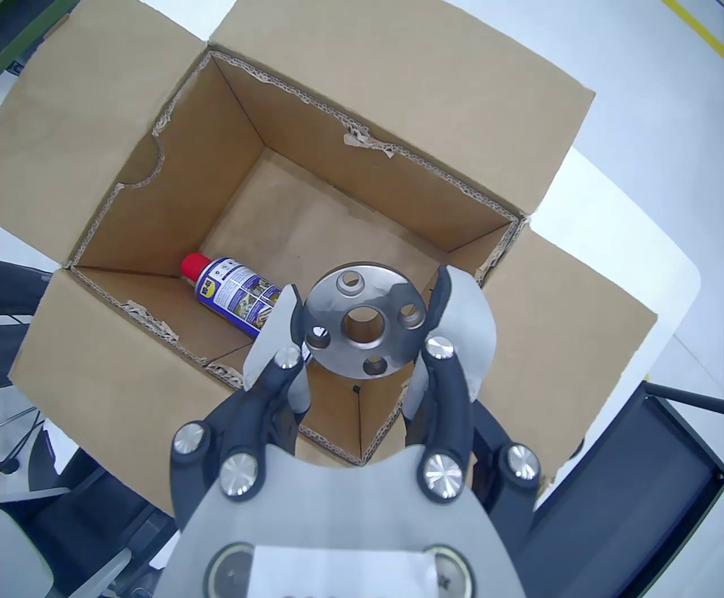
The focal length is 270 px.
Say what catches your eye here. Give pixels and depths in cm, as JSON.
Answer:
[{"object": "can", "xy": [236, 289], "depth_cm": 30.0}, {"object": "flange", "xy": [388, 291], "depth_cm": 10.6}, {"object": "box", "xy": [395, 84], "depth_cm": 20.4}]

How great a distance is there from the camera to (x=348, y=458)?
0.205m

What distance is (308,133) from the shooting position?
0.268 meters

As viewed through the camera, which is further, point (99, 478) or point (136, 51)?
point (99, 478)

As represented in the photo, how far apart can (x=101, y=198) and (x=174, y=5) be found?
15.47 inches

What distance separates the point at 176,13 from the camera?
36.8 centimetres

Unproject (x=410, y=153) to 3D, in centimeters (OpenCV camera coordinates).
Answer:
(4.7, -10.7, 21.0)

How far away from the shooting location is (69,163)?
0.207 meters

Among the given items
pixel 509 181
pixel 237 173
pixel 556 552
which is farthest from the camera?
pixel 556 552

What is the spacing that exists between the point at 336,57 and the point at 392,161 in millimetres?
92

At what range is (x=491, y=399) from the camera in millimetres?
197

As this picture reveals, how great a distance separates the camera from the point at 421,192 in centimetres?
25.0

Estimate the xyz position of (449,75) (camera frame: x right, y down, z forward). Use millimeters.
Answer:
(77, -167, 201)

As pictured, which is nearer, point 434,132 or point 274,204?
point 434,132

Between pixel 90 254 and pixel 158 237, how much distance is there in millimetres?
70

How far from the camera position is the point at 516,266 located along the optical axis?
200 millimetres

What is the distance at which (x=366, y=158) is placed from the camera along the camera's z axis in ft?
0.822

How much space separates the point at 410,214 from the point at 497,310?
15.9 centimetres
